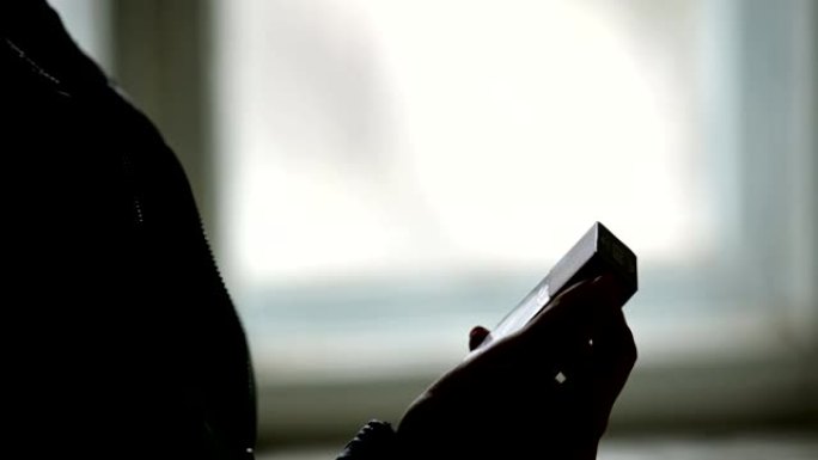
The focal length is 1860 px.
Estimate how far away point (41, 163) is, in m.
0.72
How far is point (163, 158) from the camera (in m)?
0.83
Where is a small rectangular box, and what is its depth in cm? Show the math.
Position in the image: (571, 273)
Endpoints: (475, 350), (624, 245)
Size in the image = √((624 - 475)² + (350 - 245)²) = 182 px
Real size ≈ 7.5 cm
Depth = focal length · real size / size in the image = 1860 · 7.5 / 182 = 76.6 cm
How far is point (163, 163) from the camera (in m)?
0.83
